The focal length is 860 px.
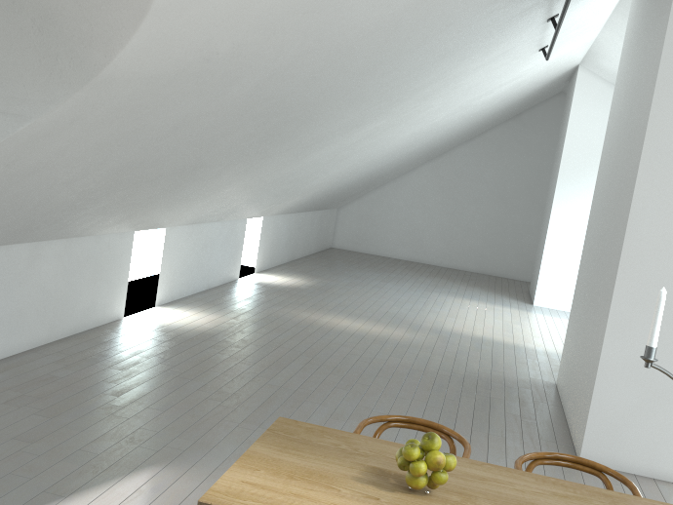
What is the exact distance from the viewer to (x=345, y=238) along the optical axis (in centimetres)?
1987

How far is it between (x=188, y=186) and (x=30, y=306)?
1.79 metres

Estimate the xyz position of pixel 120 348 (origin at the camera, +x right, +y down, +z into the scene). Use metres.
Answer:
(-1.90, 0.85, 7.50)

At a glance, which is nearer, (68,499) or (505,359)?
(68,499)

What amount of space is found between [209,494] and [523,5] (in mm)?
5814

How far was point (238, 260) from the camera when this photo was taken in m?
12.6

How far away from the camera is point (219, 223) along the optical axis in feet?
37.4

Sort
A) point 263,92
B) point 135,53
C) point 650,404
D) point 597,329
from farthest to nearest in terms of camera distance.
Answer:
1. point 597,329
2. point 650,404
3. point 263,92
4. point 135,53

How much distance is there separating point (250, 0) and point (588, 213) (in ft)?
39.1

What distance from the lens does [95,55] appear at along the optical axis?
3.82 metres

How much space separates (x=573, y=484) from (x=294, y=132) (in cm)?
498

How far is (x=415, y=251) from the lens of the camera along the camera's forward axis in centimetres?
1961

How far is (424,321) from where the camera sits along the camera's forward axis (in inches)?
459

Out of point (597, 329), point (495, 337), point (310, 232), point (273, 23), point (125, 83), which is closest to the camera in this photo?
point (125, 83)

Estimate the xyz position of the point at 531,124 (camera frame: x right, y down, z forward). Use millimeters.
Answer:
(4183, -2762, 18974)

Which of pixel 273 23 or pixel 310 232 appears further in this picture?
pixel 310 232

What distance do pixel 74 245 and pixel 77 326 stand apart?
0.81 metres

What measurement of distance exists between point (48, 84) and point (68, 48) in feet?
0.88

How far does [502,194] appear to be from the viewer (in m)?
19.2

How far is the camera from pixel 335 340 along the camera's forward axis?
369 inches

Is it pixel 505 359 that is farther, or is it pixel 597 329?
pixel 505 359

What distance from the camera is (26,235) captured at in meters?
6.40

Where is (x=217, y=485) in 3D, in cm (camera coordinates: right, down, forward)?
(-38, 75, 276)
